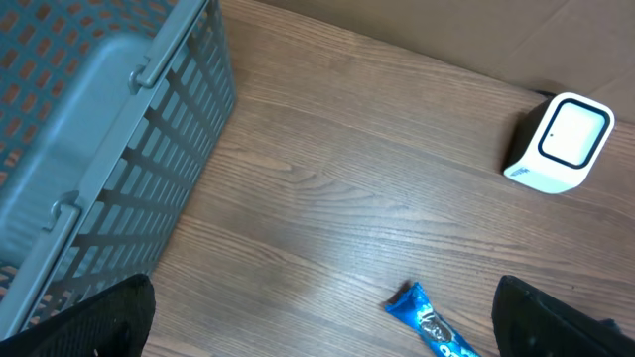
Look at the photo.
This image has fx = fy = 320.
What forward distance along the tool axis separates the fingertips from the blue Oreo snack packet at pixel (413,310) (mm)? Looks like 238 millimeters.
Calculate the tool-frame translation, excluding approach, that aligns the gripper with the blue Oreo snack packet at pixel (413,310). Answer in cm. The sideways and vertical offset from the gripper's axis to the blue Oreo snack packet at pixel (413,310) is 12.5 centimeters right and 27.4 centimeters down.
